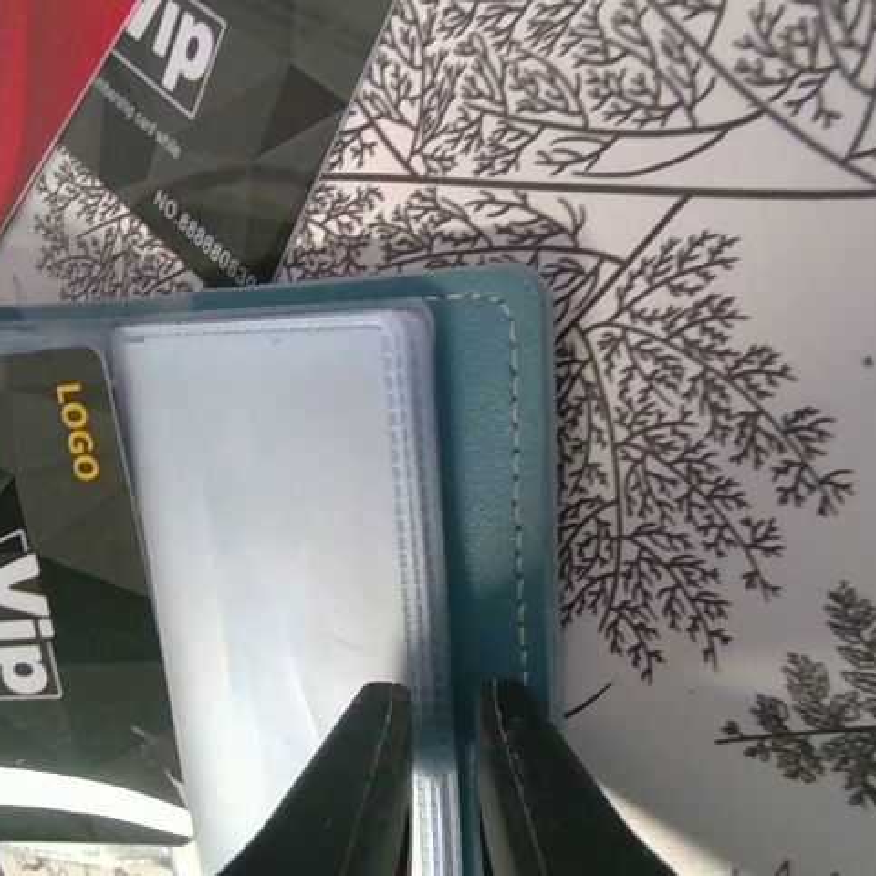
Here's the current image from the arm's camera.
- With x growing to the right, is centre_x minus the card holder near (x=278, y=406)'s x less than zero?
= no
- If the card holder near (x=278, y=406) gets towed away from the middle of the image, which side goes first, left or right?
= left
